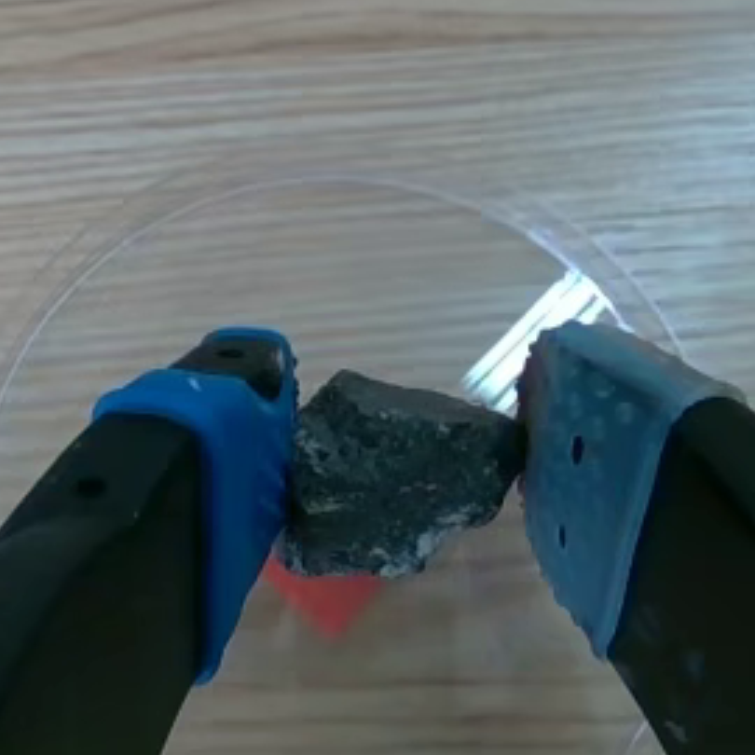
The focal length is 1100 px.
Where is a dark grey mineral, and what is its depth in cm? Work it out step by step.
Position in the image: (404, 468)
Opposite edges: (294, 469), (501, 497)
Apparent size = sqrt((501 - 294)**2 + (497 - 469)**2) = 209 px
Actual size ~ 2.7 cm
Distance from the camera = focal length * actual size / apparent size = 1100 * 2.7 / 209 = 14.2 cm
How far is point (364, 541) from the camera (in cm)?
14.1
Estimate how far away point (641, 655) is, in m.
0.122
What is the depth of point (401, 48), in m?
0.162
